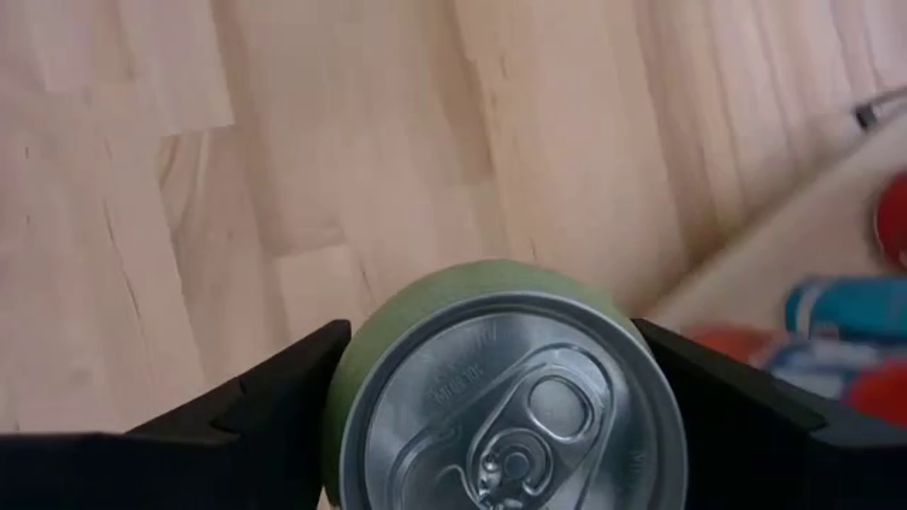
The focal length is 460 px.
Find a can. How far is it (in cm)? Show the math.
Pixel: (502, 408)
Opposite edges: (330, 385), (668, 385)
Apparent span = 668 - 330 = 338 px
Real span: about 5.8 cm
Depth = focal length * real span / apparent span = 460 * 5.8 / 338 = 7.9 cm
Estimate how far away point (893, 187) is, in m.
0.243
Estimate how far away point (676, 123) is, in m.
0.291
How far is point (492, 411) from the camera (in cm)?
7.5
